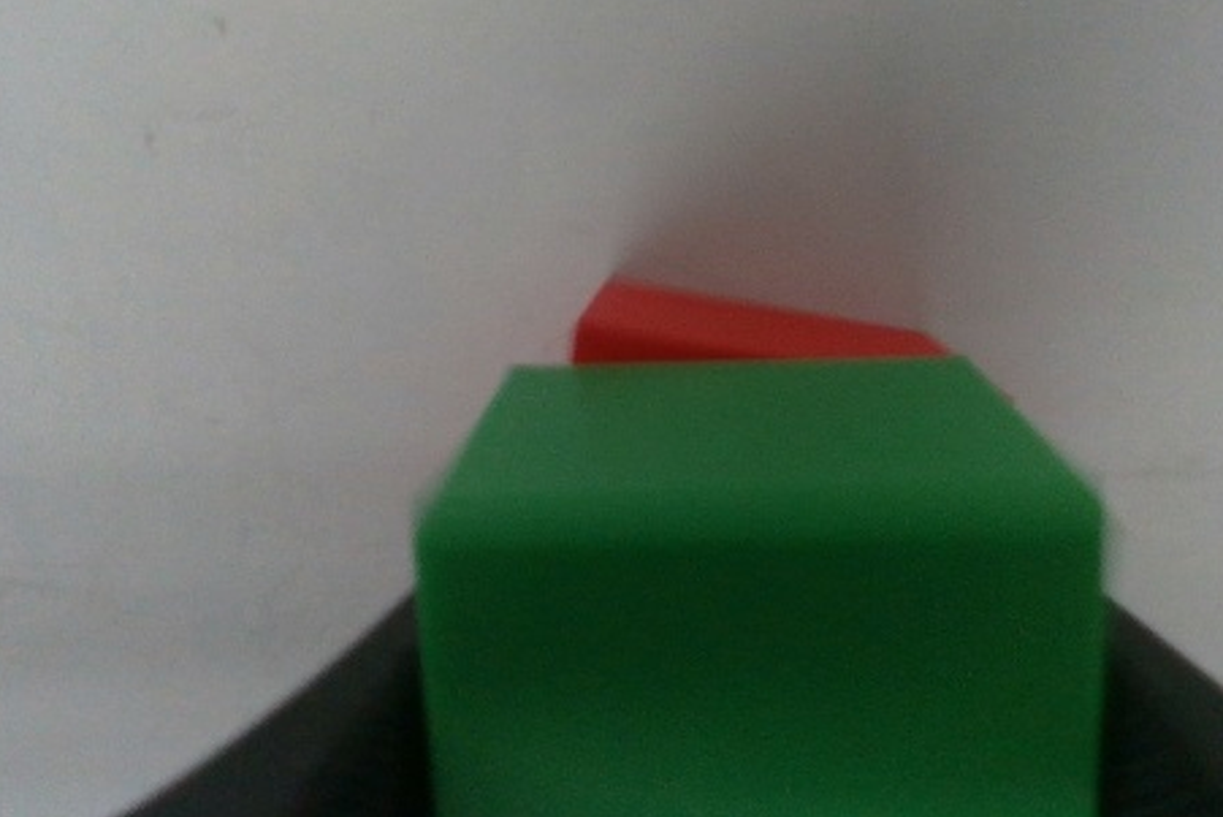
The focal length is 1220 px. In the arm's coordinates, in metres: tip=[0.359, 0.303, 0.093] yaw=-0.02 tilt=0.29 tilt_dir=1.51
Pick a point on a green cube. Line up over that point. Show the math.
Green cube: at (752, 598)
Going straight down, the gripper lands at: (744, 690)
Offset right in the picture ≈ -0.001 m
Offset up in the picture ≈ 0.017 m
Picture right, in the arm's axes = (cos(yaw), sin(yaw)) = (cos(-0.02), sin(-0.02)) = (1.000, -0.020)
Picture up, in the arm's axes = (-sin(yaw), cos(yaw)) = (0.020, 1.000)
Move = offset right × picture right + offset up × picture up = -0.001 × (1.000, -0.020) + 0.017 × (0.020, 1.000) = (-0.001, 0.017) m
Goal = tip + move = (0.359, 0.303) + (-0.001, 0.017) = (0.358, 0.320) m
Length of the move = √((-0.001)² + 0.017²) = 0.017 m
Lined up before the move (within 0.02 m)? 0.017 < 0.02, so yes
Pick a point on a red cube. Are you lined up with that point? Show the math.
Red cube: at (741, 329)
Going straight down, the gripper lands at: (744, 690)
Offset right in the picture ≈ 0.002 m
Offset up in the picture ≈ 0.033 m
Picture right, in the arm's axes = (cos(yaw), sin(yaw)) = (cos(-0.02), sin(-0.02)) = (1.000, -0.020)
Picture up, in the arm's axes = (-sin(yaw), cos(yaw)) = (0.020, 1.000)
Move = offset right × picture right + offset up × picture up = 0.002 × (1.000, -0.020) + 0.033 × (0.020, 1.000) = (0.003, 0.033) m
Goal = tip + move = (0.359, 0.303) + (0.003, 0.033) = (0.362, 0.336) m
Length of the move = √(0.003² + 0.033²) = 0.033 m
Lined up (within 0.02 m)? 0.033 ≥ 0.02, so no
